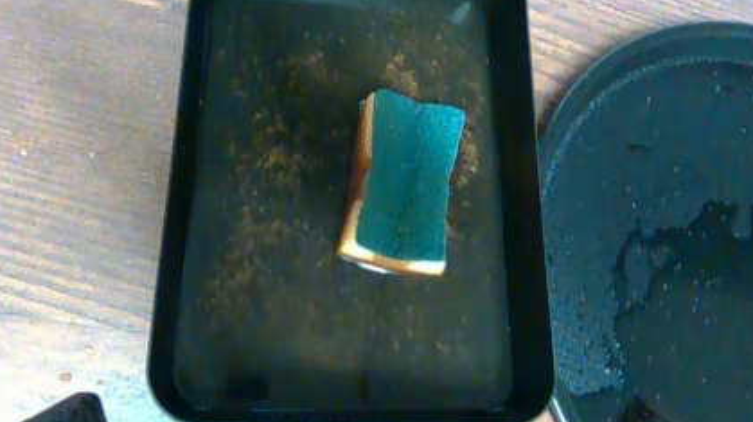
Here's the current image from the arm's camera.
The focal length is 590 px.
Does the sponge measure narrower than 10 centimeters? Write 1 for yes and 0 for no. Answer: 1
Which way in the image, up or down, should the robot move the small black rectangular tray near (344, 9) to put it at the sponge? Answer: Down
